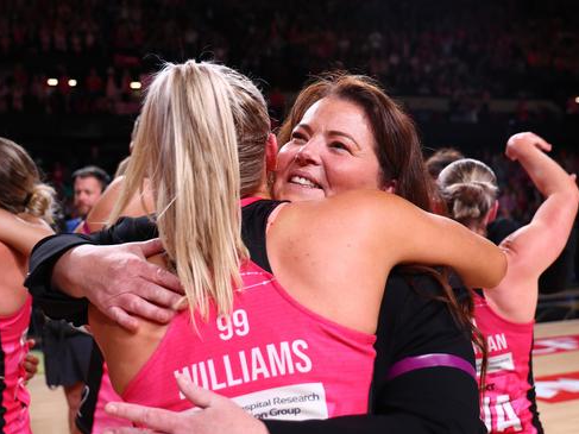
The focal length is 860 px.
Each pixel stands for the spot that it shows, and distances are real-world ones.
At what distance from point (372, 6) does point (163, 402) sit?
18.1 metres

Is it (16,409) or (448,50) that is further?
(448,50)

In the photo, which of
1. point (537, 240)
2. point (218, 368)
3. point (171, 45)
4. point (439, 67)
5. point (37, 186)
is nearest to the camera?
point (218, 368)

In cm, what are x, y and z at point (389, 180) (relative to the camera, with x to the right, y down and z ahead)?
(20, -7, 174)

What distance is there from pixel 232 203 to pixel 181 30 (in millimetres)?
14110

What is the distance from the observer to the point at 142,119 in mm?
1375

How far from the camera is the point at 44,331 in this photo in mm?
4752

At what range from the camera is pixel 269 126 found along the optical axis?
4.67 feet

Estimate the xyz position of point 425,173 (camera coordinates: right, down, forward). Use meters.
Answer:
(0.28, -0.09, 1.76)

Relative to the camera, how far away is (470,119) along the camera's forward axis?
1489 cm

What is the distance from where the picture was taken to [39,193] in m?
2.74

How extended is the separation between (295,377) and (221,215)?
0.86ft

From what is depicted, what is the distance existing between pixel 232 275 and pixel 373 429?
1.02 feet

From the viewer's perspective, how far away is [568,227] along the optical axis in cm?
241

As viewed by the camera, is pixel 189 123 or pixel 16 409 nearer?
pixel 189 123

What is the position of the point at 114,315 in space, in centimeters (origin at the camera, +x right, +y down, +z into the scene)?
(-26, 15, 129)

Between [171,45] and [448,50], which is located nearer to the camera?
[171,45]

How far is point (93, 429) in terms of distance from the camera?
2.88 meters

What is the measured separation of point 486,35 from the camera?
19.0 meters

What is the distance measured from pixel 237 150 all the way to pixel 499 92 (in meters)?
16.4

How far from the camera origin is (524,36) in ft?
64.3

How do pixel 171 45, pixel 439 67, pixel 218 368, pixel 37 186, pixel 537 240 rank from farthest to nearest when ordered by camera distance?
pixel 439 67 → pixel 171 45 → pixel 37 186 → pixel 537 240 → pixel 218 368

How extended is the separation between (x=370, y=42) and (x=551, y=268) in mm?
14793
